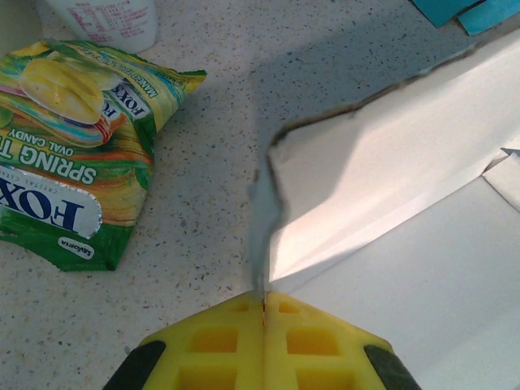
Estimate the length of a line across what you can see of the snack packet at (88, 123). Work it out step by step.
Real size: about 15.4 cm
Opposite edges: (53, 263), (108, 47)
Apparent size = sqrt((108 - 53)^2 + (263 - 47)^2) = 223 px
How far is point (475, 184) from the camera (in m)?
0.241
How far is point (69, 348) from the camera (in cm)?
19.1
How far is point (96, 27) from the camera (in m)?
0.228
